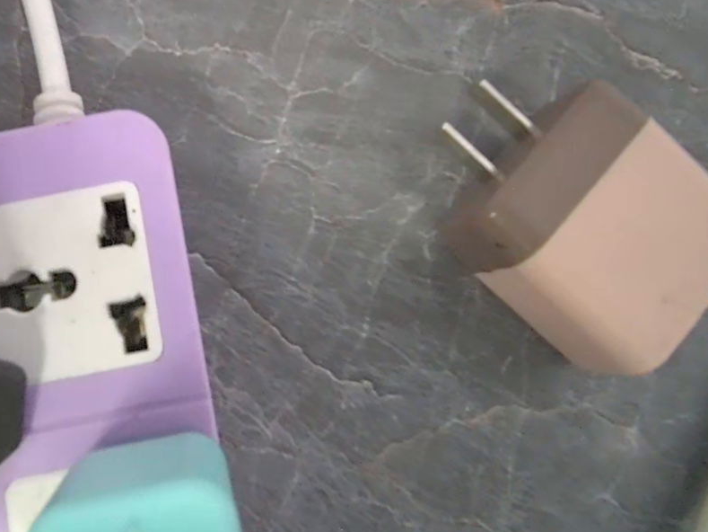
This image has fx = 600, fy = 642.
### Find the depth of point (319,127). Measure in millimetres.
157

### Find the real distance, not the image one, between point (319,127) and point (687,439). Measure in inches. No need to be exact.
4

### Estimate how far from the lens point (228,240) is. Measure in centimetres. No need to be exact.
15

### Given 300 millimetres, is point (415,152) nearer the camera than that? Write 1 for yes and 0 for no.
1

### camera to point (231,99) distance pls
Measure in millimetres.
152

